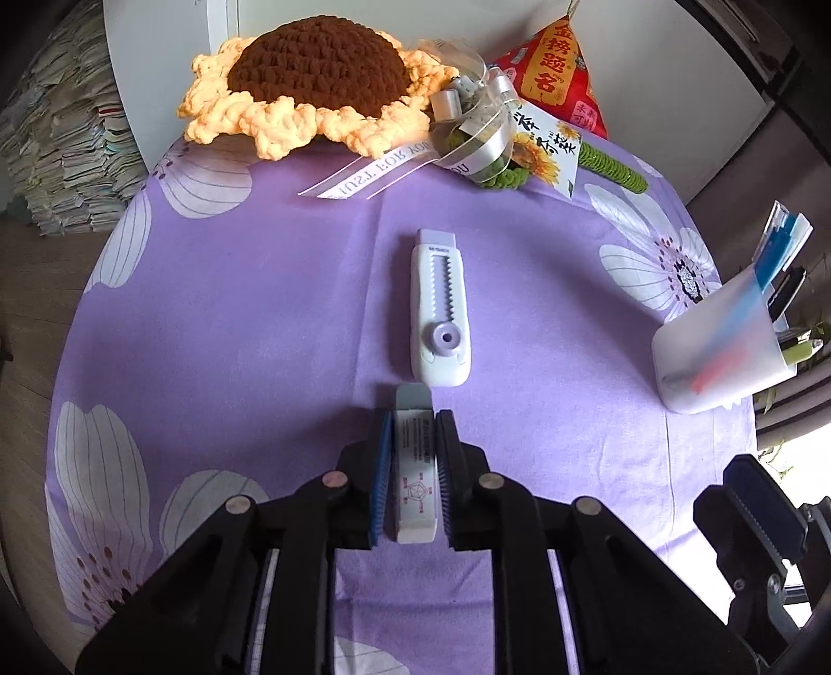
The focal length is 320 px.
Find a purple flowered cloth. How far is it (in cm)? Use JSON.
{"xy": [238, 338], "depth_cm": 12.7}
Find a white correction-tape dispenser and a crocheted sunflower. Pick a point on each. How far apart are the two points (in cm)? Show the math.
White correction-tape dispenser: at (440, 338), depth ~ 12.8 cm
Crocheted sunflower: at (336, 78), depth ~ 13.4 cm
Difference in the image plane ~ 16.1 cm
Depth difference = 13.4 - 12.8 = 0.6 cm
Total distance = sqrt(difference in the image plane**2 + depth difference**2) = sqrt(16.1**2 + 0.6**2) = 16.1 cm
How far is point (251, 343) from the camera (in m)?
0.13
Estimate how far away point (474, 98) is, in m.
0.17
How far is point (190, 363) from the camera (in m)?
0.12
